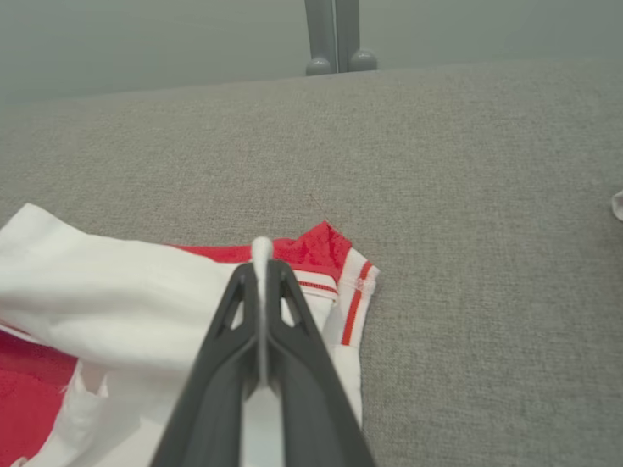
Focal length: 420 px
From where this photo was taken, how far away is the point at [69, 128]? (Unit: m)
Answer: 0.344
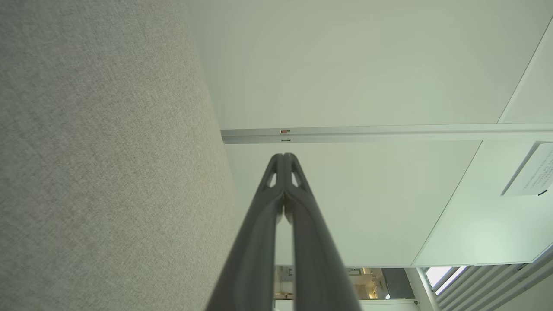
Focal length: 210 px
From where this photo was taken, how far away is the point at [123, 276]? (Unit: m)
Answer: 0.177
